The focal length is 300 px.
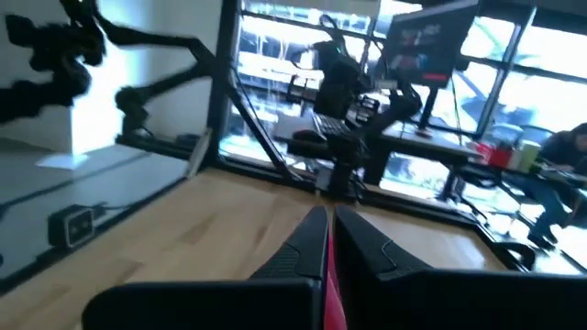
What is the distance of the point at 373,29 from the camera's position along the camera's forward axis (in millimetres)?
2724

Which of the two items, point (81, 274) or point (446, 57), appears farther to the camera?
point (446, 57)

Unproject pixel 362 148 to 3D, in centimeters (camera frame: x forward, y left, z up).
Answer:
(74.9, -16.2, 4.6)

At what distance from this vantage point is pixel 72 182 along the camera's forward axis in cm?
213.7

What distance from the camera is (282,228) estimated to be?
0.576m

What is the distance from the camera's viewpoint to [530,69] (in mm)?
2845

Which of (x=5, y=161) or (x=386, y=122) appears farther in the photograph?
(x=5, y=161)

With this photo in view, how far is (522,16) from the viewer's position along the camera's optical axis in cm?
275.5

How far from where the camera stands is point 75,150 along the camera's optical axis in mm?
2634

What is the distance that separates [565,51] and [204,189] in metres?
3.617

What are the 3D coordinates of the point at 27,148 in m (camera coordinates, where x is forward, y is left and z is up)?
(2.538, 2.332, 0.158)

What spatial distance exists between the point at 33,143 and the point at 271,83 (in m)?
2.221

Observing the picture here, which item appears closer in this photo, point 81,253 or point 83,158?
point 81,253

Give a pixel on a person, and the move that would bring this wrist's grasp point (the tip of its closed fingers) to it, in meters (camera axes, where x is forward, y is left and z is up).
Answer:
(568, 146), offset (2.128, -2.037, 0.172)

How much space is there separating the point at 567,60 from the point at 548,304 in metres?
3.858

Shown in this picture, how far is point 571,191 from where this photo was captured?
7.232ft

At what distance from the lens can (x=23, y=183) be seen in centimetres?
198.2

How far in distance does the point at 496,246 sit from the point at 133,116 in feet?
3.124
